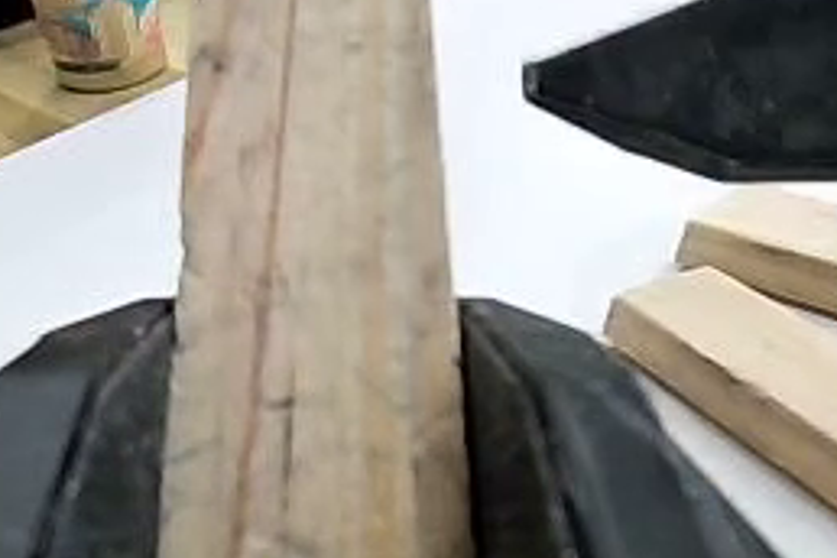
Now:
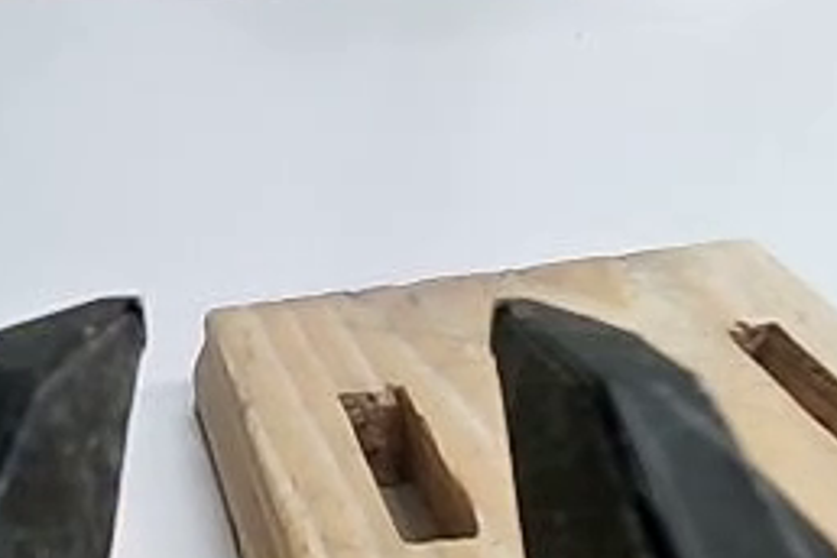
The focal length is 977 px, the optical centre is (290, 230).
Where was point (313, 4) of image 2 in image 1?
out of view
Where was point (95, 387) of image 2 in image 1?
on the gripper
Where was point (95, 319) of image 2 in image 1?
on the gripper
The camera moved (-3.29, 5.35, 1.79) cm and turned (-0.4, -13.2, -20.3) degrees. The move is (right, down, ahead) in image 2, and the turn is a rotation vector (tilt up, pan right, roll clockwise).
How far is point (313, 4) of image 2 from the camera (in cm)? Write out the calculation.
Same point in image 1: out of view, so can't triangulate
Depth ≈ 41.2 cm
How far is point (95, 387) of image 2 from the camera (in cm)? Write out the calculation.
Same point in image 1: it moves with the camera, so can't triangulate
Depth ≈ 8.4 cm
